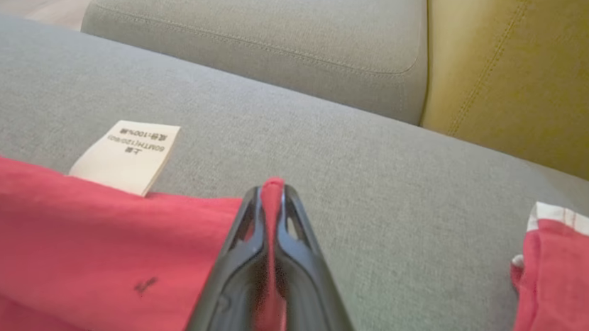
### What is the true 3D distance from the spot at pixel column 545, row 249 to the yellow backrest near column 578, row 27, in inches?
It comes to 11.0in.

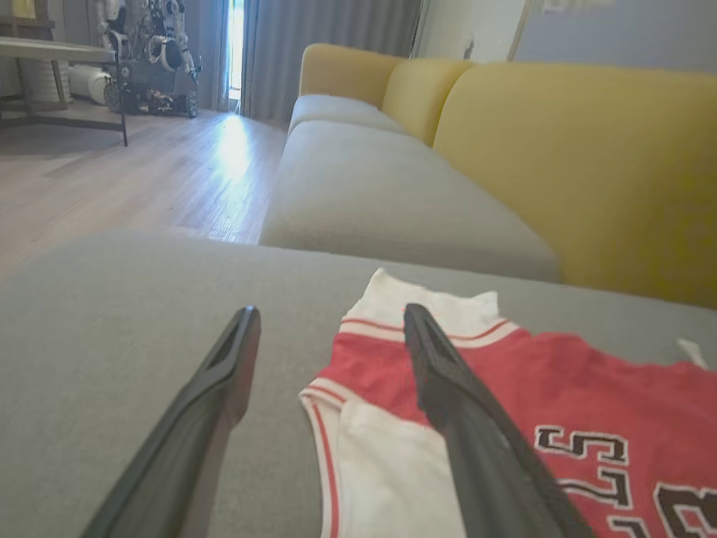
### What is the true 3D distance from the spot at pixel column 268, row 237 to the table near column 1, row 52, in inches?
It comes to 66.1in.

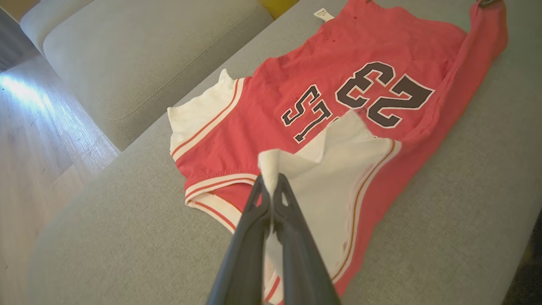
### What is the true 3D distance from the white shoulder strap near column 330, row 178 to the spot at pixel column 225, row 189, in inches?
It comes to 5.6in.

